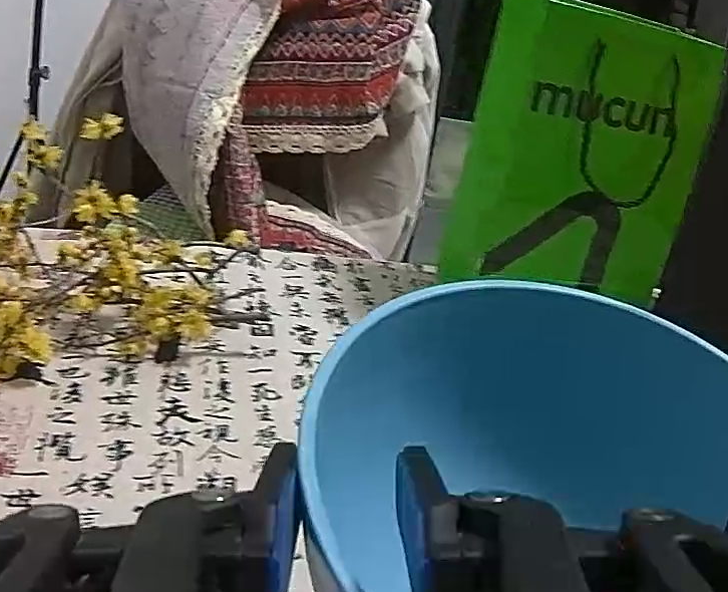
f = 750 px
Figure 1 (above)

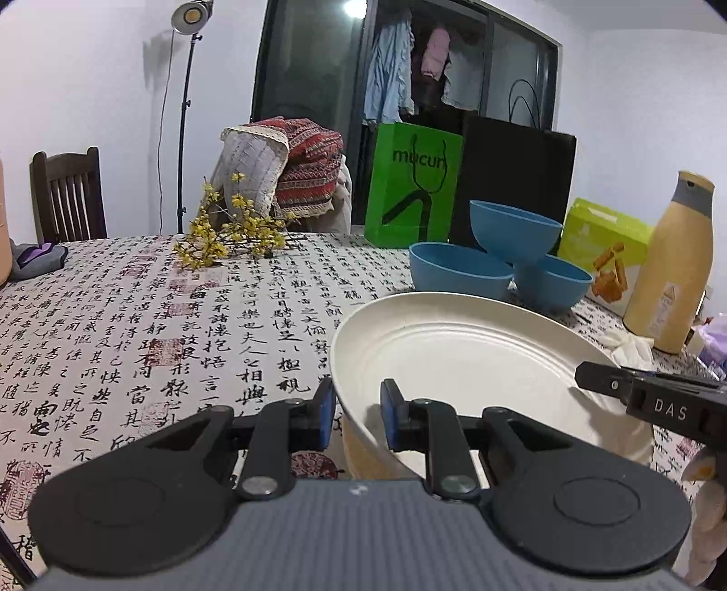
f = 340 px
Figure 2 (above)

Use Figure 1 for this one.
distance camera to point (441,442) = 224 mm
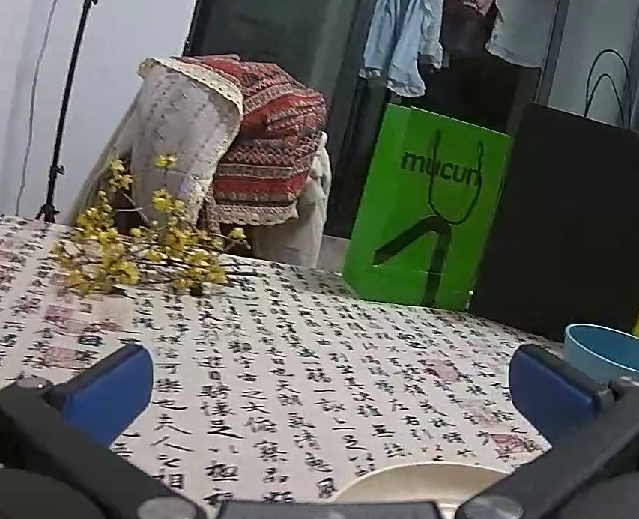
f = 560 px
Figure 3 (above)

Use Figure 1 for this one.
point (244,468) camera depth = 435 mm
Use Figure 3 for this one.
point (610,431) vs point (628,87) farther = point (628,87)
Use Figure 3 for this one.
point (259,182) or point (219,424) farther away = point (259,182)
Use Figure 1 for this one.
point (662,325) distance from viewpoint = 219 mm
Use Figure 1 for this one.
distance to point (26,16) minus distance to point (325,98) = 468 mm
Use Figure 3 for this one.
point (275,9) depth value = 2107 mm
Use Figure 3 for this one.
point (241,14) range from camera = 2071 mm
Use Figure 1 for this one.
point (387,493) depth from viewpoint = 204 mm
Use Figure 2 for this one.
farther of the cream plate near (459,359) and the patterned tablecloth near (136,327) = the patterned tablecloth
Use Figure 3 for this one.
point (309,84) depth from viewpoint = 2243 mm
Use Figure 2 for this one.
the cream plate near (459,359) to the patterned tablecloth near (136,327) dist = 343 mm
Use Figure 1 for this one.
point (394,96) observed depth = 1138 mm
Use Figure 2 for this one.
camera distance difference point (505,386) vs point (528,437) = 129 mm
